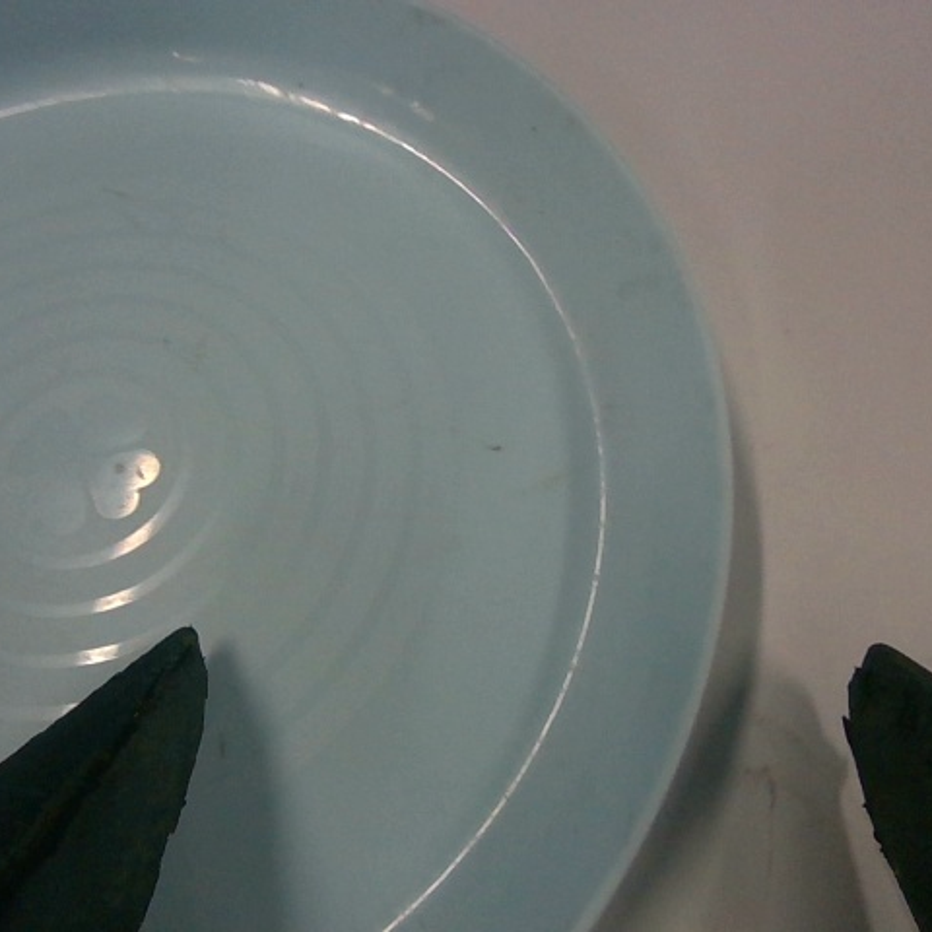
[request] the move, not forward, that aims the claw at the blue tray at x=272, y=447, in cm? Digits only. Positive means right and up.
[reply] -3.7, 1.5
[request] Along the approach vector, what's the offset from the TCP to the blue tray at x=272, y=447, in cm? Digits only.
[reply] 2.9
